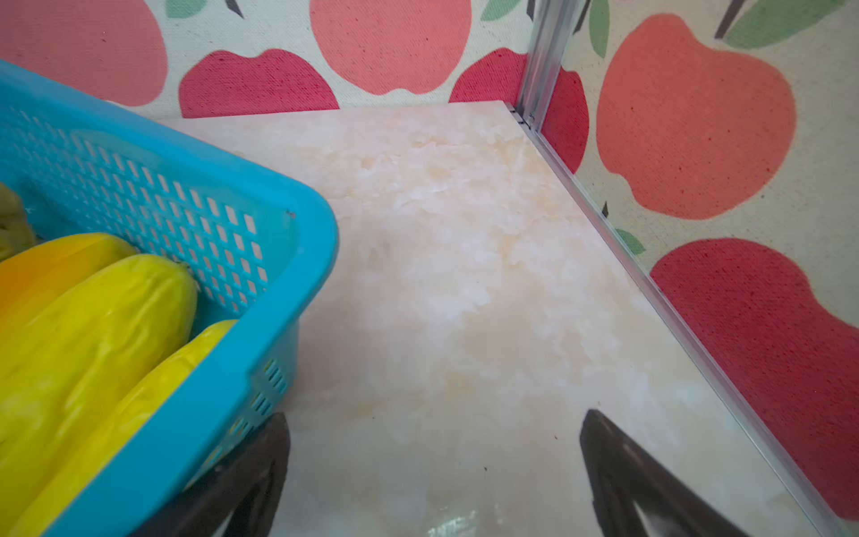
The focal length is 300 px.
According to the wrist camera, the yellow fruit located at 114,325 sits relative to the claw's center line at 6 mm up.
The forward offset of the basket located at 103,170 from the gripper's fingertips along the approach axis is 103 mm.
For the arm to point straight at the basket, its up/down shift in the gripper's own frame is 53 mm up.
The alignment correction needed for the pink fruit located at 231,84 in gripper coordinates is 238 mm to the left and 97 mm up.
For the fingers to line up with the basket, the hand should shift 175 mm to the left.
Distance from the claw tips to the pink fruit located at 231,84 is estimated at 432 mm.
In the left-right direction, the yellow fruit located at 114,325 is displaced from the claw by 134 mm to the left.
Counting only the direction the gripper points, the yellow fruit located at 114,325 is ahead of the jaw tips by 41 mm.
